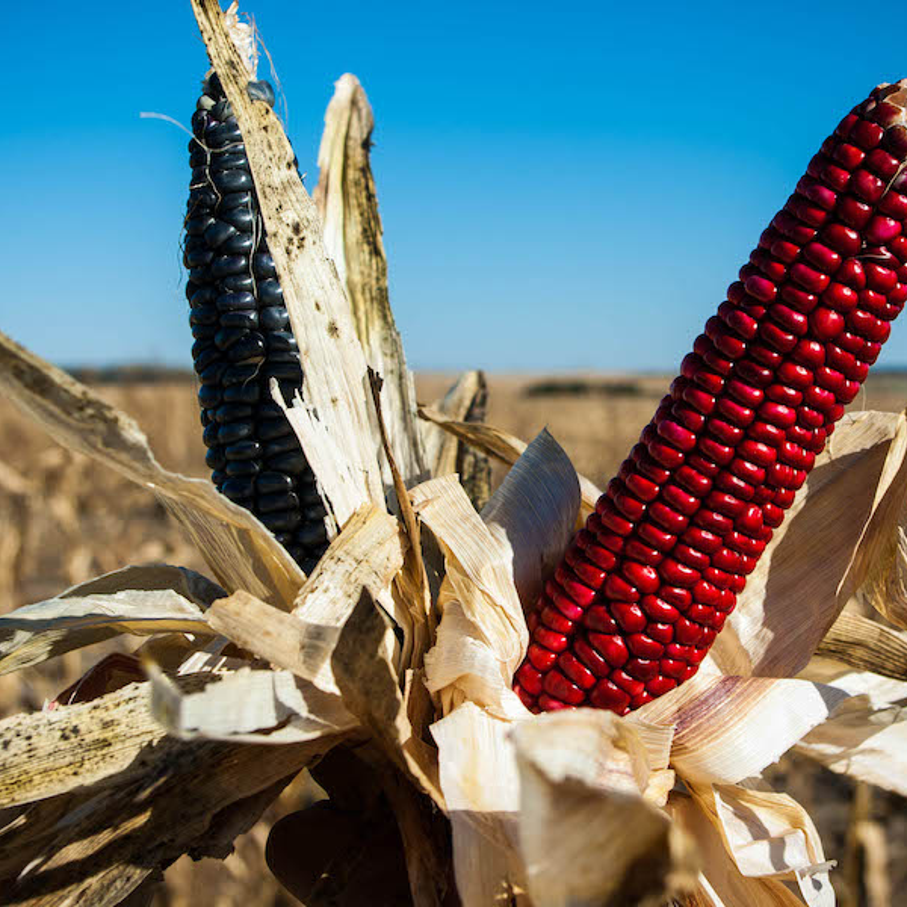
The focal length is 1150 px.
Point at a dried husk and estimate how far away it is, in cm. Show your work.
Pixel: (365, 260)
Opposite edges: (337, 79), (410, 484)
Span in pixels = sqrt((410 - 337)**2 + (484 - 79)**2) = 412 px
Real span ~ 12.2 cm
Depth = focal length * real span / span in pixels = 1150 * 12.2 / 412 = 34.1 cm
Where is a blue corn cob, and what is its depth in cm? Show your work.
Pixel: (244, 336)
Opposite edges: (207, 77), (303, 567)
Span in pixels = sqrt((303 - 207)**2 + (567 - 77)**2) = 499 px
Real span ~ 13.4 cm
Depth = focal length * real span / span in pixels = 1150 * 13.4 / 499 = 30.9 cm
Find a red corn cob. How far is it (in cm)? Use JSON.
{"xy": [750, 405], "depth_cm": 28.6}
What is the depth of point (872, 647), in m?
0.327
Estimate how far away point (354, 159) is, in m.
0.352
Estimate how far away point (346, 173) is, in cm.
35.1
